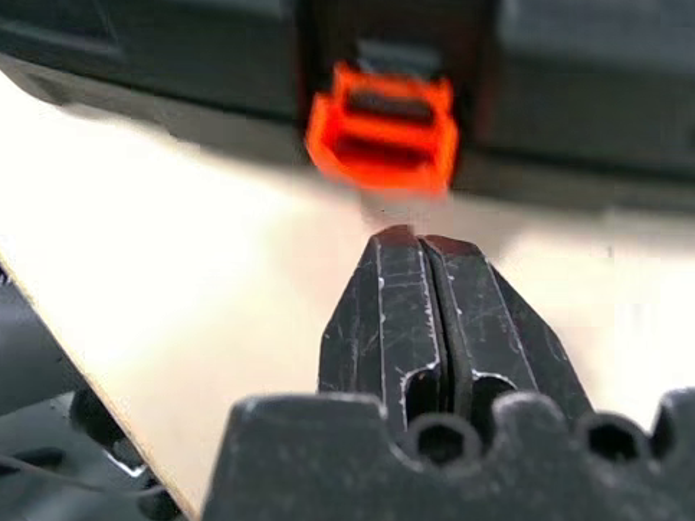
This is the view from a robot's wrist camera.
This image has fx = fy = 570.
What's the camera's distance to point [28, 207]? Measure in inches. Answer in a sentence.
Point [28, 207] is at a depth of 5.8 in.
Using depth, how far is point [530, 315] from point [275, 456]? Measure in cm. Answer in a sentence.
The actual distance between point [530, 315] and point [275, 456] is close to 3.8 cm.
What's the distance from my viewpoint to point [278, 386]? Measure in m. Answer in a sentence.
Looking through the camera, point [278, 386] is about 0.119 m away.
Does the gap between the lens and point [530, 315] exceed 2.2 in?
yep
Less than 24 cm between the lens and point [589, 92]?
yep
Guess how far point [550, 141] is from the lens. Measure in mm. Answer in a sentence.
From the viewpoint of this photo, point [550, 141] is 107 mm away.
